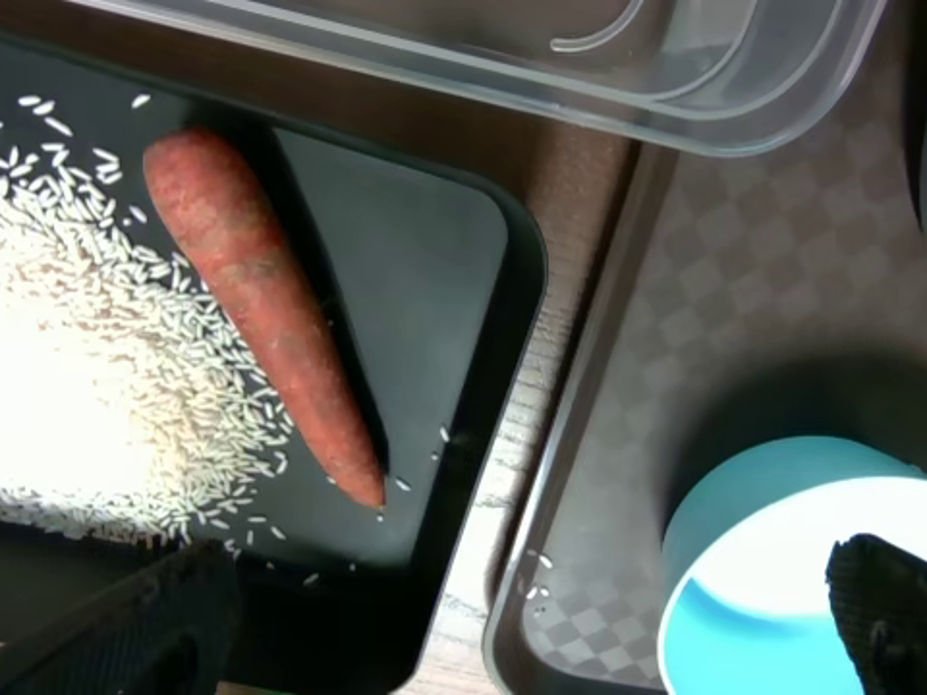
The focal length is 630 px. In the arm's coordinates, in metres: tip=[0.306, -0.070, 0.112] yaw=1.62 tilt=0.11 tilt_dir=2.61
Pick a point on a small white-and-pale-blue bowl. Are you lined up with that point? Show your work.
Small white-and-pale-blue bowl: at (810, 491)
Spot straight below the gripper: (507, 334)
Offset right in the picture ≈ 0.087 m
Offset up in the picture ≈ -0.037 m
Picture right, in the arm's axes = (cos(yaw), sin(yaw)) = (cos(1.62), sin(1.62)) = (-0.049, 0.999)
Picture up, in the arm's axes = (-sin(yaw), cos(yaw)) = (-0.999, -0.049)
Move = offset right × picture right + offset up × picture up = 0.087 × (-0.049, 0.999) + (-0.037) × (-0.999, -0.049) = (0.033, 0.089) m
Goal = tip + move = (0.306, -0.070) + (0.033, 0.089) = (0.339, 0.019) m
Distance to move = √(0.033² + 0.089²) = 0.095 m
Lined up (within 0.02 m)? 0.095 ≥ 0.02, so no
